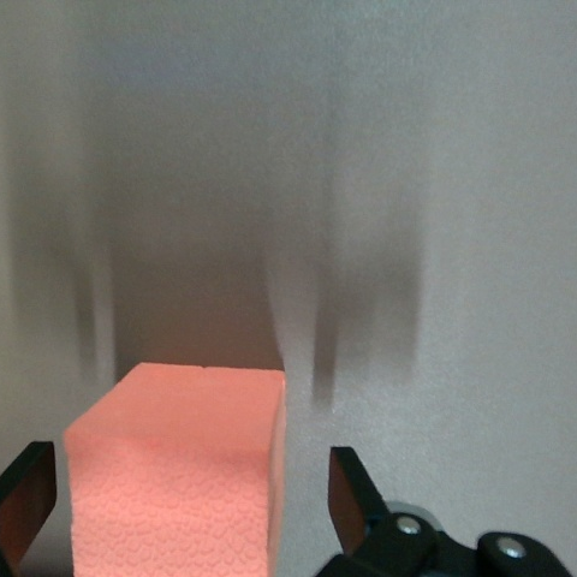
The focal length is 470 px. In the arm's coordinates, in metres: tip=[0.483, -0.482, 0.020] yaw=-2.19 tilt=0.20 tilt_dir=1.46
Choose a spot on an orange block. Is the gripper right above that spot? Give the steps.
Orange block: at (177, 469)
Spot straight below the gripper: (193, 469)
Offset right in the picture ≈ 0.007 m (measured in the arm's xy plane; from this camera angle, the point appears left of the landing spot)
Offset up in the picture ≈ 0.025 m
Picture right, in the arm's axes = (cos(yaw), sin(yaw)) = (cos(-2.19), sin(-2.19)) = (-0.580, -0.814)
Picture up, in the arm's axes = (-sin(yaw), cos(yaw)) = (0.814, -0.580)
Move = offset right · picture right + offset up · picture up = 0.007 · (-0.580, -0.814) + 0.025 · (0.814, -0.580) = (0.016, -0.020) m
New position = tip + move = (0.483, -0.482) + (0.016, -0.020) = (0.499, -0.502) m
Distance to move = √(0.016² + (-0.020)²) = 0.026 m
Lined up (within 0.02 m)? 0.026 ≥ 0.02, so no
